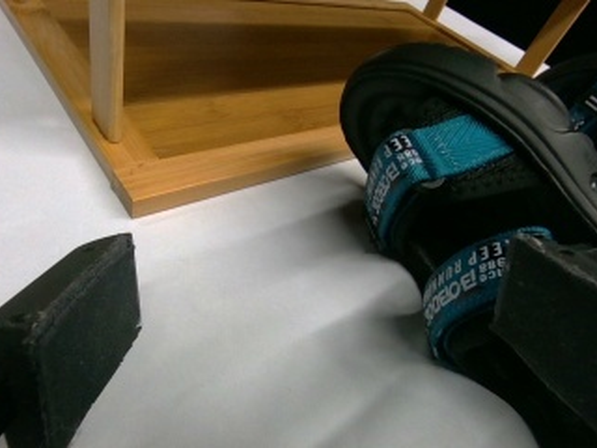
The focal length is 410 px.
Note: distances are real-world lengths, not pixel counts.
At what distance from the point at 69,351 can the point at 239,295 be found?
84mm

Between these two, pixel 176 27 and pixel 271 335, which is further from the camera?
pixel 176 27

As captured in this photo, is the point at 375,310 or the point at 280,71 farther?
the point at 280,71

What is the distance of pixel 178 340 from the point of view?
130 millimetres

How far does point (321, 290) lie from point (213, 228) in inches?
2.00

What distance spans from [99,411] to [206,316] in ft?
0.140

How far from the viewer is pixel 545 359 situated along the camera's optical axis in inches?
3.07

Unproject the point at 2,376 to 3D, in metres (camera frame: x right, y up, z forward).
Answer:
(-0.045, -0.023, 0.059)

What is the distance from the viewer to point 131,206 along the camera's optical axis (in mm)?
154

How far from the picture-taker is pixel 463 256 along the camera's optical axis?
0.121 meters

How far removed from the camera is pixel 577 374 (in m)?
0.072

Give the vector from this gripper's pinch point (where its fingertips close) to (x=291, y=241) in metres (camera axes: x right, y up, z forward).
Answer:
(-0.008, 0.000, 0.062)

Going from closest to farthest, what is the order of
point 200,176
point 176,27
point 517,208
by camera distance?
point 517,208 < point 200,176 < point 176,27

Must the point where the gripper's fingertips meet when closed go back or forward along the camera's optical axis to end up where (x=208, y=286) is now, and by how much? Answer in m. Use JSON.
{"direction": "forward", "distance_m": 0.033}

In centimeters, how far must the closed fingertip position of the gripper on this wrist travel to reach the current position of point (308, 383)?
5.0

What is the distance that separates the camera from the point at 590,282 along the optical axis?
68mm

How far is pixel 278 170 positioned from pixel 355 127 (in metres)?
0.041

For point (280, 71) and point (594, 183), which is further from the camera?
point (280, 71)

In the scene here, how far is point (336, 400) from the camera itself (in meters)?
0.133

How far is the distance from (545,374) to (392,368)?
2.95 inches

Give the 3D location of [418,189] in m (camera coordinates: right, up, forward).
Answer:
(0.040, 0.012, 0.137)

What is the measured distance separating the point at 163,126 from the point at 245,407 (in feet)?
0.450

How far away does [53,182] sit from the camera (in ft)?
0.515

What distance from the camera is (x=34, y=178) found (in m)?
0.155

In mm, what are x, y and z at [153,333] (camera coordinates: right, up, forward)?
(-47, -35, 129)

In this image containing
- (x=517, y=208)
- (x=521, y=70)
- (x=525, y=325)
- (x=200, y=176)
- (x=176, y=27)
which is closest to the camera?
(x=525, y=325)

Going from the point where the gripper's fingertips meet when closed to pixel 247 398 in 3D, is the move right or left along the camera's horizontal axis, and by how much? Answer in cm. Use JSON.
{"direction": "left", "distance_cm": 2.1}
